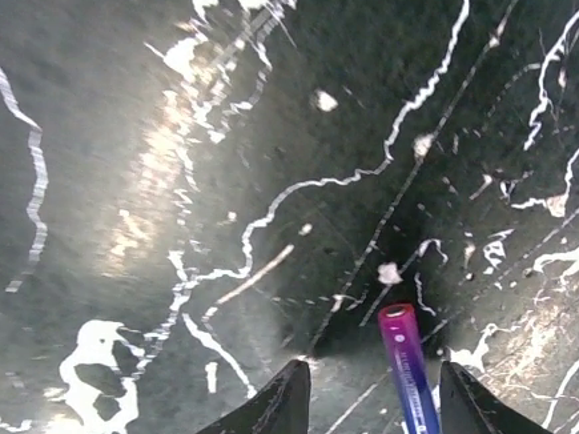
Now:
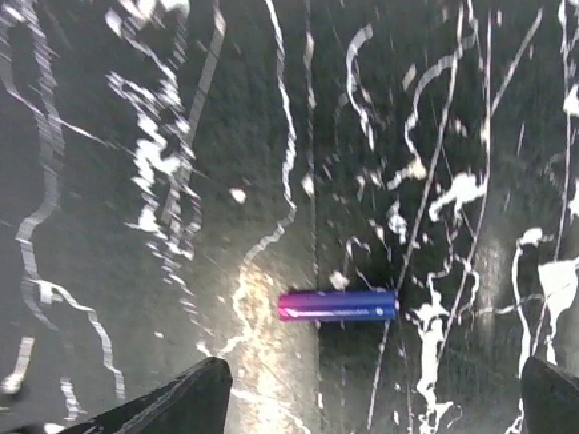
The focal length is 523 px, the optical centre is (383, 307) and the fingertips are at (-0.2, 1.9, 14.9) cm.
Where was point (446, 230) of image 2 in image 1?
[539, 289]
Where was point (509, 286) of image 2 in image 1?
[559, 377]
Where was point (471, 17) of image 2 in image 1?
out of view
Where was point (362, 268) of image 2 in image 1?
[425, 277]
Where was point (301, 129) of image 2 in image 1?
[458, 68]
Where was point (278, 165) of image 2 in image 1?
[401, 97]
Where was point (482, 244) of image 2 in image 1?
[564, 325]
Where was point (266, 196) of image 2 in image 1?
[362, 124]
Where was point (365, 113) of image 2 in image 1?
[546, 100]
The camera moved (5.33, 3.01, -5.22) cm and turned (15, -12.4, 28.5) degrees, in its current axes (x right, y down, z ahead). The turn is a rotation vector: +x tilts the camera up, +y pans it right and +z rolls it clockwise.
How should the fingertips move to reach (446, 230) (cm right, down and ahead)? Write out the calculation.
Match in image 1: (539, 289)
Lens distortion: small
Without the rotation = (539, 289) rotated by (-15, 12.4, -28.5) degrees = (674, 317)
Disparity in x = 674 - 446 = 228 px
Pixels from centre = 674 - 383 = 291 px
Depth = (focal length * move right - pixels from centre * move ahead) / disparity = (523 * 5.33 - 291 * (-5.22)) / 228 = (2787.59 - (-1519.02)) / 228 = 4306.61 / 228 = 18.9 cm
Right of the camera = (x - centre x) * depth / focal length = (446 - 383) * 18.9 / 523 = 2.3 cm
Down from the camera = (y - centre y) * depth / focal length = (230 - 307) * 18.9 / 523 = -2.8 cm
Offset = (right, down, depth) - fingertips = (2.3, -2.8, 18.9) - (-0.2, 1.9, 14.9) = (2.5, -4.7, 4.0) cm
Between the fingers? no
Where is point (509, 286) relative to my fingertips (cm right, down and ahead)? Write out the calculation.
Match in image 1: (559, 377)
Lens distortion: small
Without the rotation = (559, 377) rotated by (-15, 12.4, -28.5) degrees = (758, 393)
Disparity in x = 758 - 509 = 249 px
Pixels from centre = 758 - 383 = 375 px
Depth = (focal length * move right - pixels from centre * move ahead) / disparity = (523 * 5.33 - 375 * (-5.22)) / 249 = (2787.59 - (-1957.5)) / 249 = 4745.09 / 249 = 19.1 cm
Right of the camera = (x - centre x) * depth / focal length = (509 - 383) * 19.1 / 523 = 4.6 cm
Down from the camera = (y - centre y) * depth / focal length = (286 - 307) * 19.1 / 523 = -0.8 cm
Offset = (right, down, depth) - fingertips = (4.6, -0.8, 19.1) - (-0.2, 1.9, 14.9) = (4.8, -2.7, 4.2) cm
Between the fingers? no
